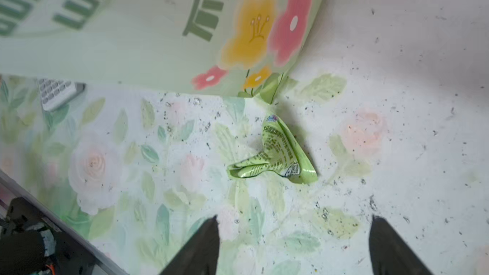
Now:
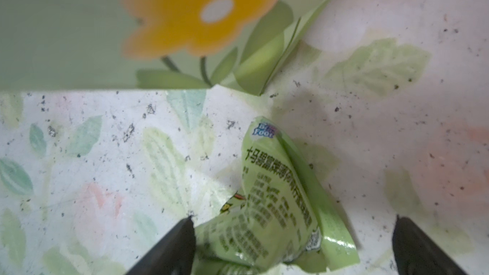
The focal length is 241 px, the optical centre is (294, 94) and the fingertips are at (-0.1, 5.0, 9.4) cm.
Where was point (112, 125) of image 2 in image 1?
[199, 123]
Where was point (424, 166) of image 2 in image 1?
[346, 132]
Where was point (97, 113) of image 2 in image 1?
[191, 118]
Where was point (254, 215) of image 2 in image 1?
[266, 147]
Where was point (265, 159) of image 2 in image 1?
[271, 129]
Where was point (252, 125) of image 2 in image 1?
[266, 117]
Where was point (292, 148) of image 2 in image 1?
[284, 126]
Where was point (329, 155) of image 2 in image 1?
[303, 130]
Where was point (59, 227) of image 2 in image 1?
[172, 178]
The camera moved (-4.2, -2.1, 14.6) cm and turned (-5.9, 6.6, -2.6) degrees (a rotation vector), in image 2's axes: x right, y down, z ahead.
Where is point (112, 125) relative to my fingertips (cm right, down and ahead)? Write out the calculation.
In image 1: (199, 123)
Lens distortion: small
Corrected for the turn = (199, 123) rotated by (5.9, -6.6, 2.6) degrees = (165, 94)
Shift in x = 165 − 112 = 53 px
Pixels from centre = 165 − 294 = -129 px
Depth = (focal length × move right − pixels from centre × move ahead) / shift = (241 × (-4.2) − (-129) × 14.6) / 53 = (-1012.2 − (-1883.4)) / 53 = 871.2 / 53 = 16.4 cm
Right of the camera ≈ -12.4 cm
Down from the camera ≈ 1.9 cm
From the fingertips = (right, down, depth) − fingertips = (-12.4, 1.9, 16.4) − (-0.1, 5.0, 9.4) = (-12.3, -3.1, 7.0) cm
Between the fingers? no
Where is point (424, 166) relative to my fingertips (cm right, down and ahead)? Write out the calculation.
In image 1: (346, 132)
Lens distortion: small
Corrected for the turn = (346, 132) rotated by (5.9, -6.6, 2.6) degrees = (316, 108)
Shift in x = 316 − 424 = -108 px
Pixels from centre = 316 − 294 = 22 px
Depth = (focal length × move right − pixels from centre × move ahead) / shift = (241 × (-4.2) − 22 × 14.6) / (-108) = (-1012.2 − 321.2) / (-108) = -1333.4 / (-108) = 12.3 cm
Right of the camera ≈ 6.6 cm
Down from the camera ≈ 3.4 cm
From the fingertips = (right, down, depth) − fingertips = (6.6, 3.4, 12.3) − (-0.1, 5.0, 9.4) = (6.7, -1.6, 2.9) cm
Between the fingers? no
